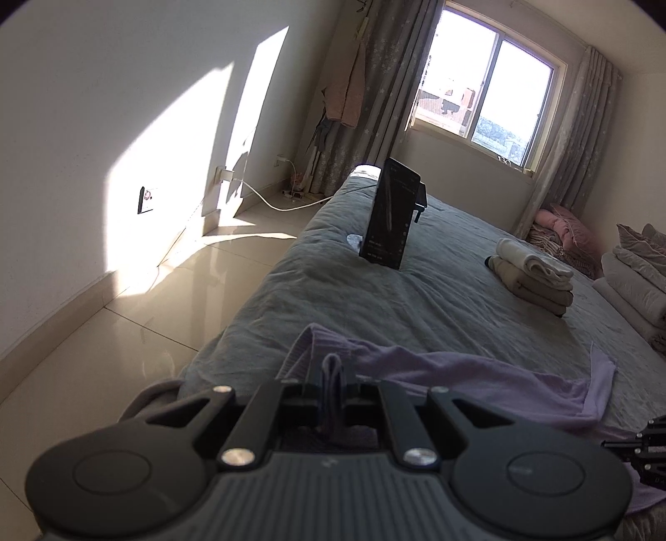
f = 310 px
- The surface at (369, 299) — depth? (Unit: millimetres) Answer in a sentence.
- The surface at (369, 299) lies at roughly 330 millimetres from the camera.
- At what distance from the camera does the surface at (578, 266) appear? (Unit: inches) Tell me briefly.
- The surface at (578, 266) is at a depth of 73.8 inches.
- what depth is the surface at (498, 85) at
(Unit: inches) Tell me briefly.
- The surface at (498, 85) sits 82.8 inches from the camera.
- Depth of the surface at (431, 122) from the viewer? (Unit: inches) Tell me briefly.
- The depth of the surface at (431, 122) is 92.9 inches.
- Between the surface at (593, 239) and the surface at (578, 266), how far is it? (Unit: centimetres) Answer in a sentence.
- A straight line from the surface at (578, 266) to the surface at (593, 239) would be 26.9 centimetres long.
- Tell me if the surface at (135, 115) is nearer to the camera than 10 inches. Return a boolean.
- false
